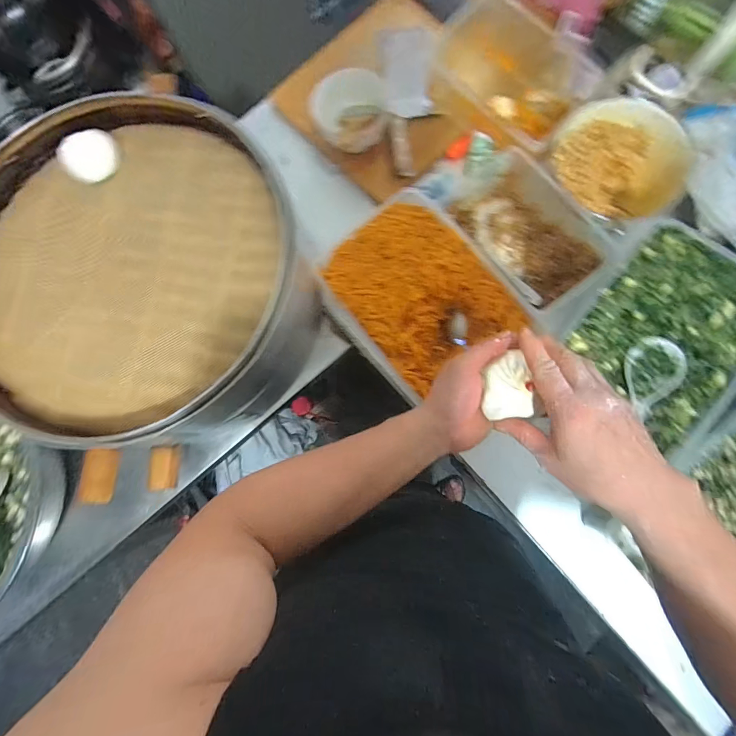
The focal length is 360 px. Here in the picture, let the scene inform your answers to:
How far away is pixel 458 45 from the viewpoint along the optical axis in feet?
2.04

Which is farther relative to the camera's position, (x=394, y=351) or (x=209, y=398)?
(x=394, y=351)

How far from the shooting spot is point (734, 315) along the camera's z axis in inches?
18.83

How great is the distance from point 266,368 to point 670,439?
1.825 feet

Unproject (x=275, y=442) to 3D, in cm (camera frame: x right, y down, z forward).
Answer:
(-25.5, 20.7, 100.4)

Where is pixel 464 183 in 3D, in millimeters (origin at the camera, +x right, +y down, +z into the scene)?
(167, -317, 622)

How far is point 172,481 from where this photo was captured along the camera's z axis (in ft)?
1.87

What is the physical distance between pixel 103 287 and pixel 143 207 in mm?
131

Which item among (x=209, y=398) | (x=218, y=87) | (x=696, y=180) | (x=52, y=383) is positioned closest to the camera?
(x=209, y=398)

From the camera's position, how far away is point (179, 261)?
1.728 feet

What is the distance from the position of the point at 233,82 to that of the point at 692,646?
74.97 inches

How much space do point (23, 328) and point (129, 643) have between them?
1.691 feet

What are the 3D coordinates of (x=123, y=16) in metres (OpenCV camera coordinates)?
(-0.765, -1.104, 1.178)

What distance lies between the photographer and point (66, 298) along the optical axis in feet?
1.71

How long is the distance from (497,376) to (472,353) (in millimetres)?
31

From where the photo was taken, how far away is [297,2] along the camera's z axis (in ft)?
4.34

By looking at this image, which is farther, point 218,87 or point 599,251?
point 218,87

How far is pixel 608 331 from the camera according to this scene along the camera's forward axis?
511mm

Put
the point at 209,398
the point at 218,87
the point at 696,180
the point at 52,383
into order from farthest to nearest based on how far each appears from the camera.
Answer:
the point at 218,87
the point at 696,180
the point at 52,383
the point at 209,398

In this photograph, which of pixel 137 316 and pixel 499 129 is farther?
pixel 499 129

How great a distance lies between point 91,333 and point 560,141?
75.6 centimetres

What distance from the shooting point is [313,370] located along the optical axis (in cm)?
63.0

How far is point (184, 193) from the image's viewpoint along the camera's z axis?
0.54 meters
